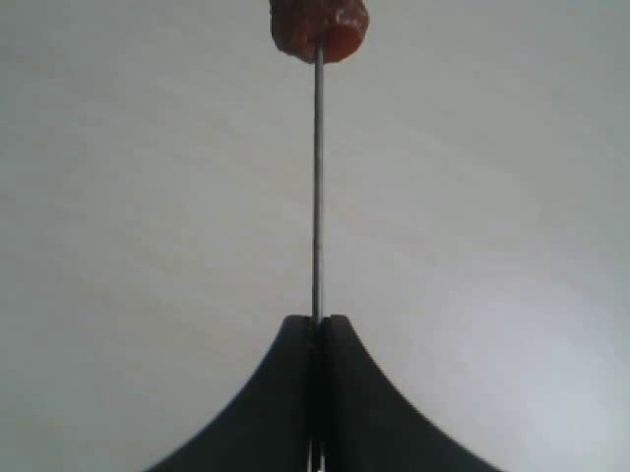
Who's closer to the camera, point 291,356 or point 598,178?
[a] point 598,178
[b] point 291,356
[b]
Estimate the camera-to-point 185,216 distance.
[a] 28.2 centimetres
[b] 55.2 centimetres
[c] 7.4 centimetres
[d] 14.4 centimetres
[a]
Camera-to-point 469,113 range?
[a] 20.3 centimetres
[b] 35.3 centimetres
[b]
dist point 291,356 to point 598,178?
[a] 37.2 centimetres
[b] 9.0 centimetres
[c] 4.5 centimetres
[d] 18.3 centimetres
[a]
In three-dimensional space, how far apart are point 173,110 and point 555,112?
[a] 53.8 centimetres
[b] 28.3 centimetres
[b]
